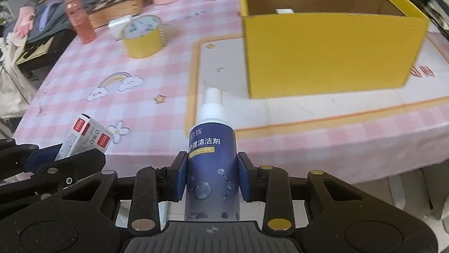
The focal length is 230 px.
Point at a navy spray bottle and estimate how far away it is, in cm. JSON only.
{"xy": [211, 159], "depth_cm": 12.7}
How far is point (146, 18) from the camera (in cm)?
43.4
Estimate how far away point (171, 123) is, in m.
0.29
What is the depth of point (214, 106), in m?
0.16
